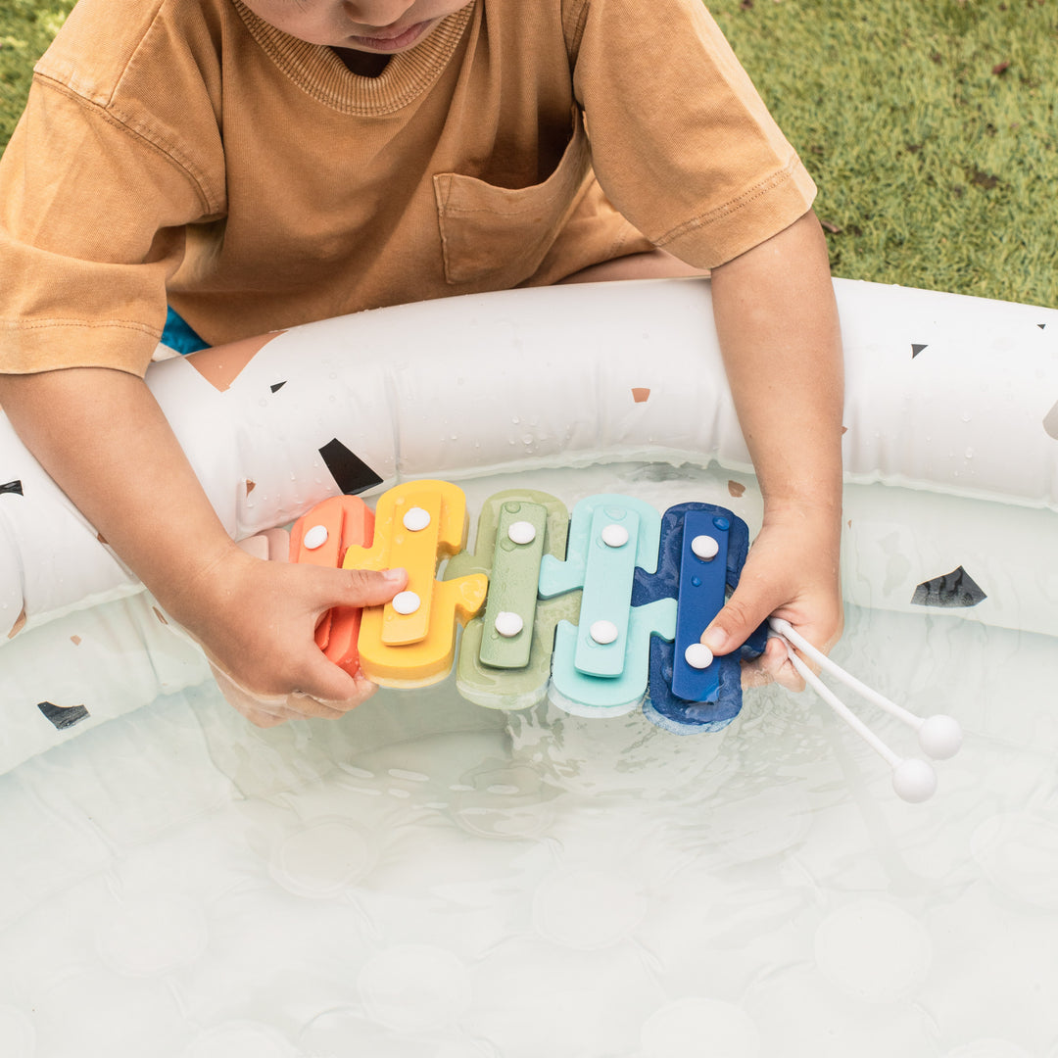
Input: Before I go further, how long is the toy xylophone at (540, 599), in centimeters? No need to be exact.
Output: Approximately 24 centimeters
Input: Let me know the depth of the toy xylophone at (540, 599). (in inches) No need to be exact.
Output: Approximately 36 inches
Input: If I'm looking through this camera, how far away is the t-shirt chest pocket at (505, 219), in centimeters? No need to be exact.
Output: Approximately 102 centimeters
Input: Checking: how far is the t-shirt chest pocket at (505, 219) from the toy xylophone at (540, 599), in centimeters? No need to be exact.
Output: Approximately 23 centimeters
